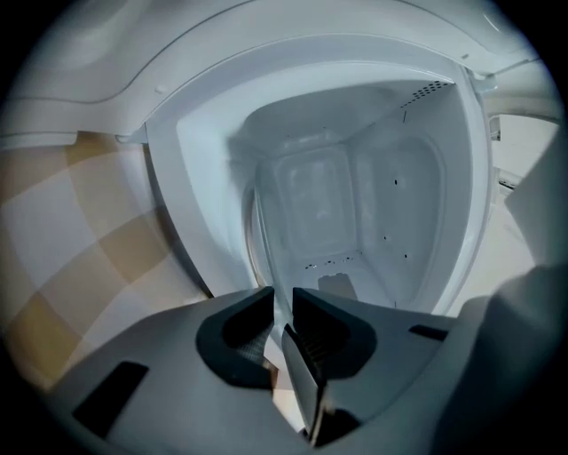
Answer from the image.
Distance of the spot at pixel (390, 239) from the lens?
Answer: Roughly 20.8 centimeters from the viewpoint.
Give the 3D distance separating the spot at pixel (189, 283) and the spot at pixel (390, 239).
Answer: About 29.3 centimeters, straight-line.
What distance is the spot at pixel (290, 161) from the camera at?
Answer: 29.8 centimeters or so.
what is distance of the spot at pixel (359, 153) to the camera
Answer: 22.2 centimeters, roughly.
